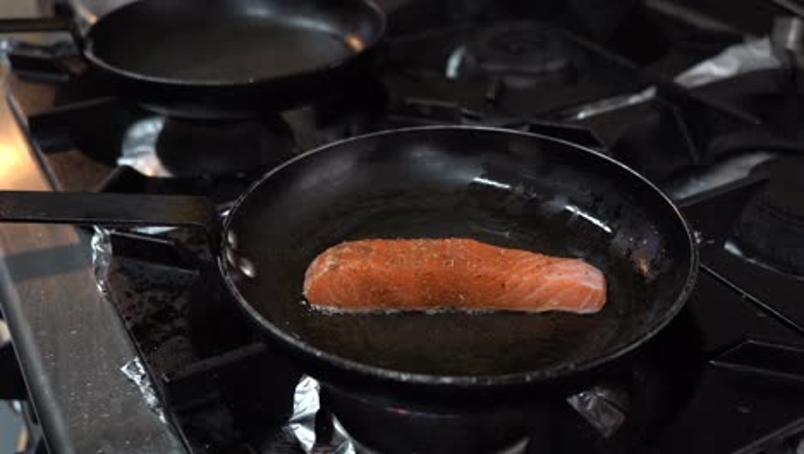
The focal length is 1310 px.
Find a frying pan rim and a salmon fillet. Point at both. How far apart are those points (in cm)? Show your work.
Frying pan rim: at (459, 377), depth ~ 64.7 cm
Salmon fillet: at (449, 277), depth ~ 74.8 cm
Difference in the image plane ~ 4.5 cm
Depth difference = 74.8 - 64.7 = 10.1 cm
Straight-line distance = sqrt(difference in the image plane**2 + depth difference**2) = sqrt(4.5**2 + 10.1**2) = 11.1 cm
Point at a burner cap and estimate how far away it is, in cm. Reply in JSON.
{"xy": [521, 54], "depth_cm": 108.5}
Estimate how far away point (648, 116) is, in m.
0.95
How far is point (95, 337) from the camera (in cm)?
77.4
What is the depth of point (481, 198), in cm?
84.0
